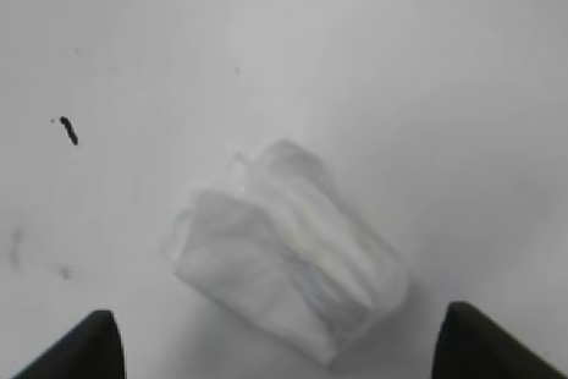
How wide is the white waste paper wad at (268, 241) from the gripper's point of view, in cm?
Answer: 6.4 centimeters.
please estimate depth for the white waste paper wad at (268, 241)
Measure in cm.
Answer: 17.4 centimeters.
